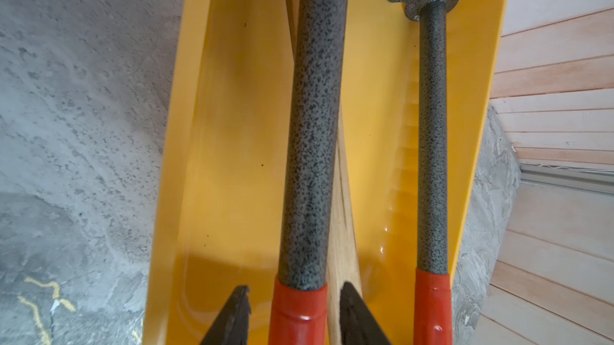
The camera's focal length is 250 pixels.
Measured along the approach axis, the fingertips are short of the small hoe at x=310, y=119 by 3.4 centimeters.
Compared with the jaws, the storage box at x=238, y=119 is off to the left.
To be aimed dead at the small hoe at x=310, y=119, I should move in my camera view up.
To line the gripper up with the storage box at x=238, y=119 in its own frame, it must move 3.2 centimeters up.
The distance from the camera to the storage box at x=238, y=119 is 16.5 centimeters.
